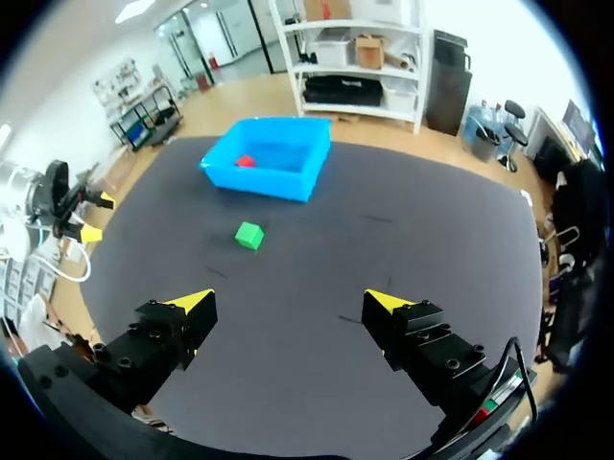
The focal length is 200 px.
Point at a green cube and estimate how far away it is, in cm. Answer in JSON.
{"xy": [250, 235], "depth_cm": 30.6}
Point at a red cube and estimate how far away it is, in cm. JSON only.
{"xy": [246, 160], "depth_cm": 39.9}
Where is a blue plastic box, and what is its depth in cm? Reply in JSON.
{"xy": [289, 148], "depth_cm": 44.0}
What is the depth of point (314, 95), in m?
1.588
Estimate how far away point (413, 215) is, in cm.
29.8
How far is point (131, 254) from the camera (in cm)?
37.3
